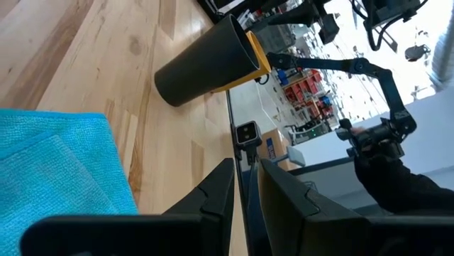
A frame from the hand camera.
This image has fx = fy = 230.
Along the approach direction, how far is the blue cloth at <62, 178> past the fingertips?
[A] 0.04 m
[B] 0.07 m
[C] 0.02 m
Answer: A
You're trying to reach the blue cloth at <62, 178>. Move left or right?
[A] left
[B] right
Answer: A
Vertically, in the gripper's view, how far is the blue cloth at <62, 178> from the jaws' center line?
[A] 0.03 m up
[B] 0.03 m down
Answer: B
